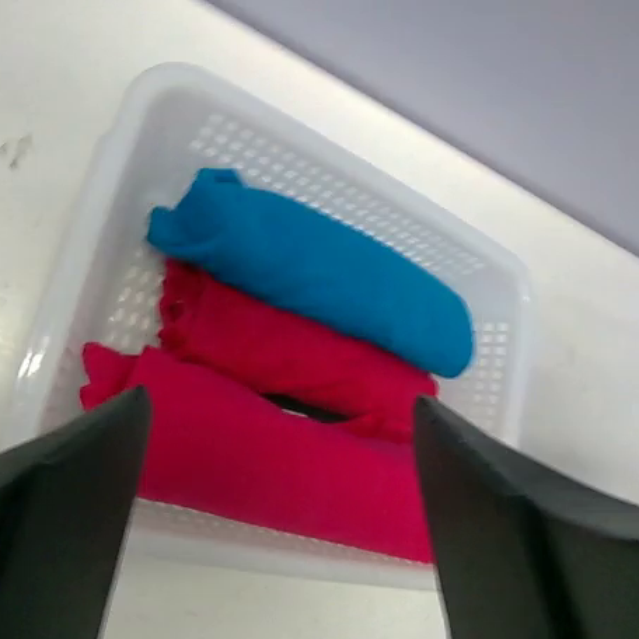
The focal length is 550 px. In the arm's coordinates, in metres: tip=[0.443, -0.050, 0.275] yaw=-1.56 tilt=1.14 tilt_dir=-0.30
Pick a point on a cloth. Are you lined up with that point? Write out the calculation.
Cloth: at (268, 245)
Spot straight below the gripper: (81, 416)
Gap right in the image ~ 0.093 m
Gap up in the image ~ 0.113 m
Image right, in the arm's axes = (cos(yaw), sin(yaw)) = (cos(-1.56), sin(-1.56)) = (0.011, -1.000)
Image up, in the arm's axes = (-sin(yaw), cos(yaw)) = (1.000, 0.011)
Move = gap right * image right + gap up * image up = 0.093 * (0.011, -1.000) + 0.113 * (1.000, 0.011) = (0.114, -0.092) m
Target = tip + move = (0.443, -0.050) + (0.114, -0.092) = (0.557, -0.142) m
Length of the move = sqrt(0.114**2 + (-0.092)**2) = 0.146 m
Lined up (within 0.02 m)? 0.146 >= 0.02, so no
